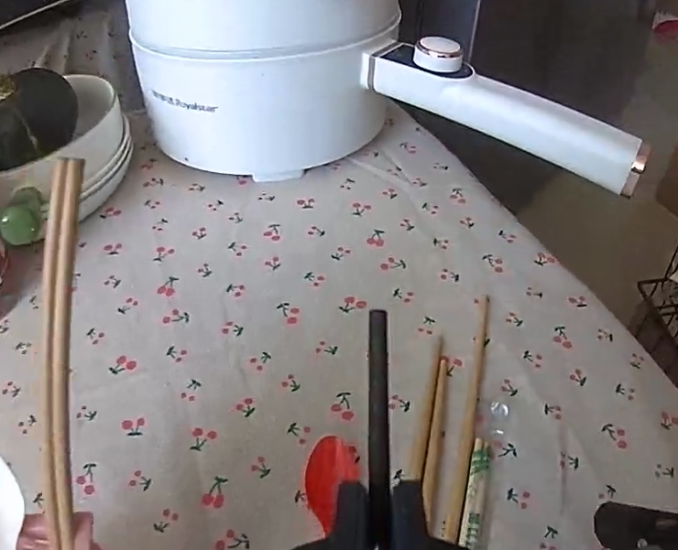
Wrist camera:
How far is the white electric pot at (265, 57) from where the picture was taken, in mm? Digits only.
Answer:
361
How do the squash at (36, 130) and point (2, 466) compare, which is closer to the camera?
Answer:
point (2, 466)
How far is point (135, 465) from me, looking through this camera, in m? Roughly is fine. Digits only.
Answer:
0.28
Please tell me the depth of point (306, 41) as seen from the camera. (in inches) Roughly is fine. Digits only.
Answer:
14
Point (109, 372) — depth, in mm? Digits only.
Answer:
317
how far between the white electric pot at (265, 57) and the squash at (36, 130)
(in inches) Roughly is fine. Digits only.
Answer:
7
